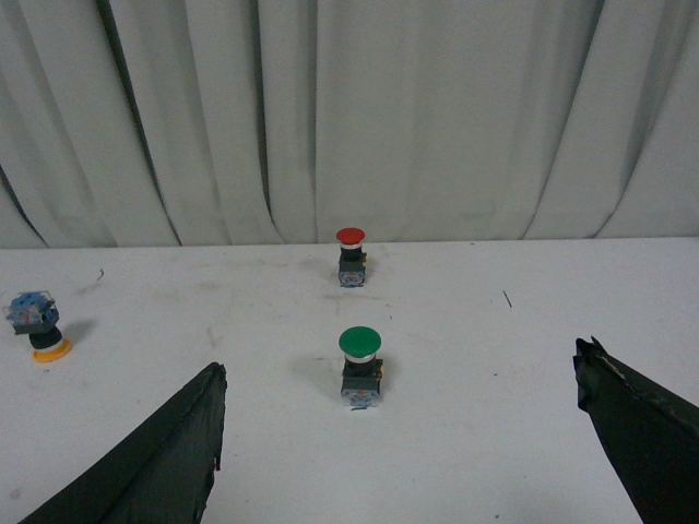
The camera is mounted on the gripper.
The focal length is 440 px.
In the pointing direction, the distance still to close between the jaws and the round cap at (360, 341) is 23.4 centimeters.
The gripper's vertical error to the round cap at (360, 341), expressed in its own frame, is 18.7 centimeters down.
